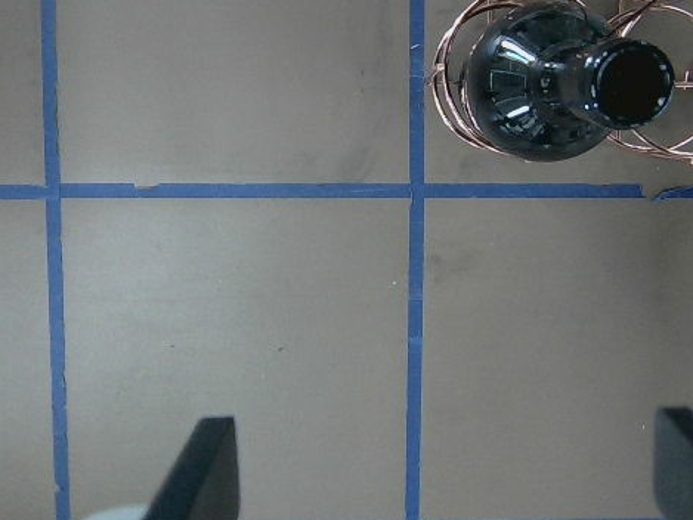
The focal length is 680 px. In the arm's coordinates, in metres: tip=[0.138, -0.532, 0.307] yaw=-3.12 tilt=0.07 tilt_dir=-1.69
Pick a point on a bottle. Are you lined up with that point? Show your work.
Bottle: at (550, 81)
Going straight down, the gripper lands at: (405, 250)
Error right in the picture ~ 0.052 m
Error up in the picture ~ 0.092 m
Picture right, in the arm's axes = (cos(yaw), sin(yaw)) = (cos(-3.12), sin(-3.12)) = (-1.000, -0.022)
Picture up, in the arm's axes = (-sin(yaw), cos(yaw)) = (0.022, -1.000)
Move = error right * picture right + error up * picture up = 0.052 * (-1.000, -0.022) + 0.092 * (0.022, -1.000) = (-0.050, -0.093) m
Goal = tip + move = (0.138, -0.532) + (-0.050, -0.093) = (0.088, -0.625) m
Distance to move = sqrt((-0.050)**2 + (-0.093)**2) = 0.106 m
Lined up (within 0.02 m)? 0.106 >= 0.02, so no
